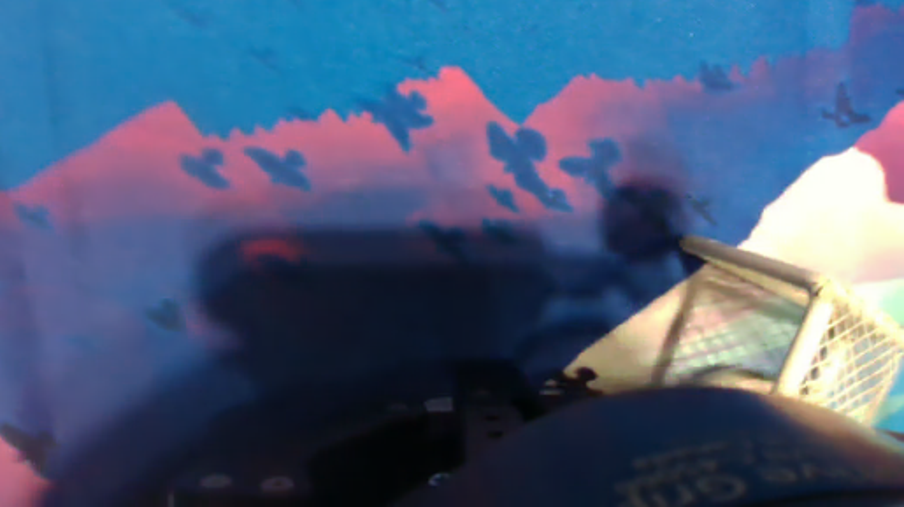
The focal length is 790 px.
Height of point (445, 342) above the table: 0.0 cm.
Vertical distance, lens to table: 20.8 cm.
